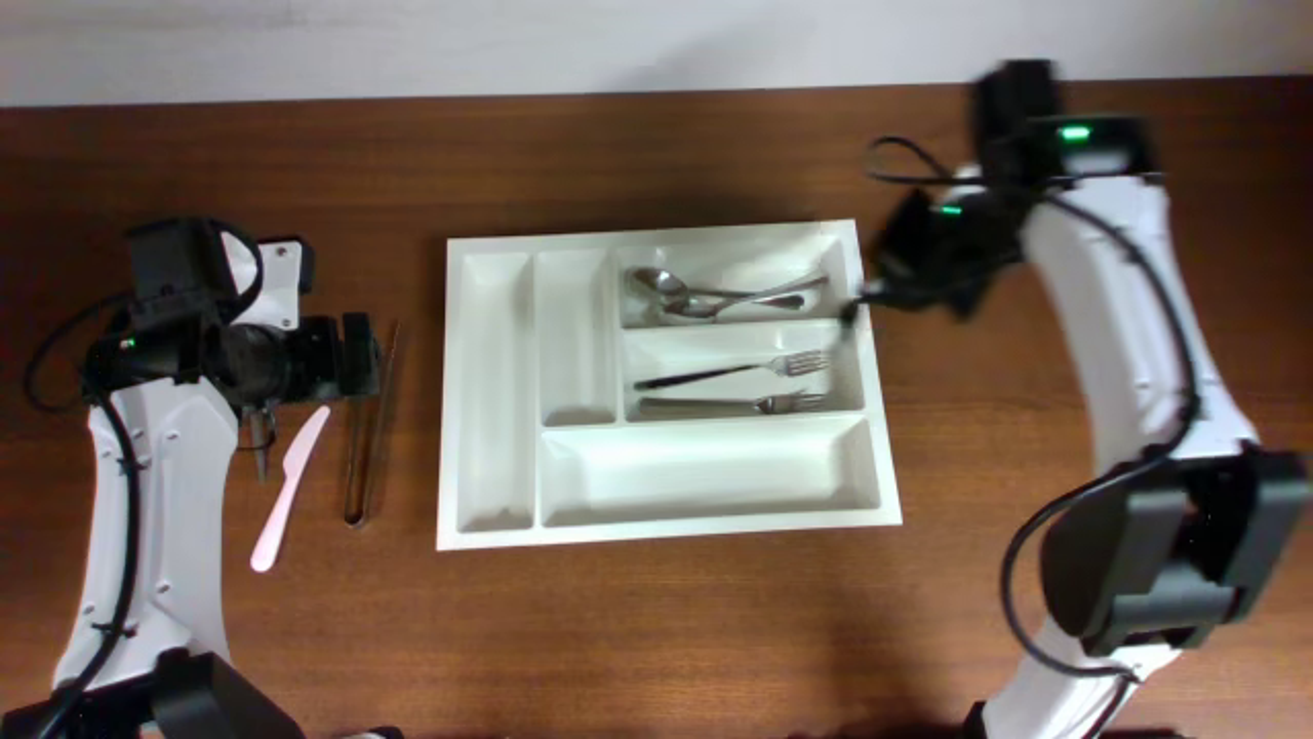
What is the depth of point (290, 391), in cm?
70.6
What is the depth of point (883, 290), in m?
0.77
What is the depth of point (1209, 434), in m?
0.46
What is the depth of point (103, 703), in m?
0.42
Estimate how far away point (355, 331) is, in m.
0.74
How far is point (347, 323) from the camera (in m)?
0.74
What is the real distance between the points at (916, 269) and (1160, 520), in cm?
30.7
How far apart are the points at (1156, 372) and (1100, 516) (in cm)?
8.0
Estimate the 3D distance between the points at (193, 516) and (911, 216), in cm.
53.7
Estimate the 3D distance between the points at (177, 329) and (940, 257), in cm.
51.9
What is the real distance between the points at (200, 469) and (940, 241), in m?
0.52
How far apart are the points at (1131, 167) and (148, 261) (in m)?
0.60
